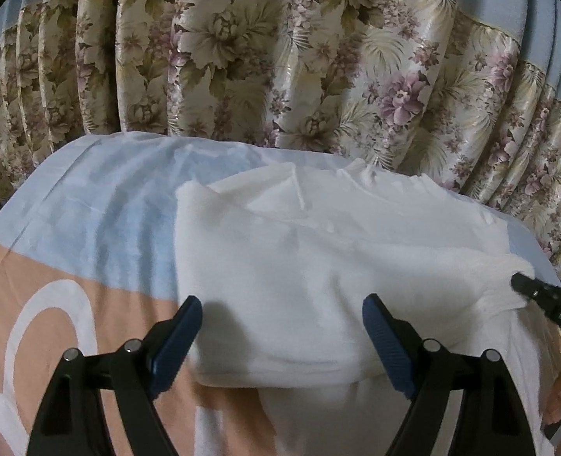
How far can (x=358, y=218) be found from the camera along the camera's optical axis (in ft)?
0.76

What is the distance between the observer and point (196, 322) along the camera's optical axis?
103 mm

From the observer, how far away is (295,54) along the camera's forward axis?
1.190ft

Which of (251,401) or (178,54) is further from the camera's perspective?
(178,54)

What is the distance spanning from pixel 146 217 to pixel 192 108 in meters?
0.32

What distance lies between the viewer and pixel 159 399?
9.6cm

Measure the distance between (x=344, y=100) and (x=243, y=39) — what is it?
0.876 ft

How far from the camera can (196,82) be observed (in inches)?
14.49

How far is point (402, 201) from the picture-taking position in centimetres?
27.5

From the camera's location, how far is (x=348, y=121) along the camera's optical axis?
1.674 feet

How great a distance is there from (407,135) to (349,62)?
0.20m

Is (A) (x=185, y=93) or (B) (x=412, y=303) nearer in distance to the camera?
(B) (x=412, y=303)

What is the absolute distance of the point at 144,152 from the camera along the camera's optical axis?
0.25m

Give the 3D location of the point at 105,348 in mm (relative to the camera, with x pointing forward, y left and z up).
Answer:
(106, 109, -75)

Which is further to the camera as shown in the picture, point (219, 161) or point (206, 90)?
point (206, 90)

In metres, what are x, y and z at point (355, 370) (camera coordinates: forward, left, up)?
(0.113, -0.042, -0.080)

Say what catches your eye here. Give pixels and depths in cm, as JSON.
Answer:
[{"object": "white knit sweater", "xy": [319, 271], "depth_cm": 15.1}, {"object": "bed sheet", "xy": [97, 224], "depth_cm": 16.9}, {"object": "floral curtain", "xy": [280, 60], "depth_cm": 39.7}]

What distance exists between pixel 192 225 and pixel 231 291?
5.4 centimetres
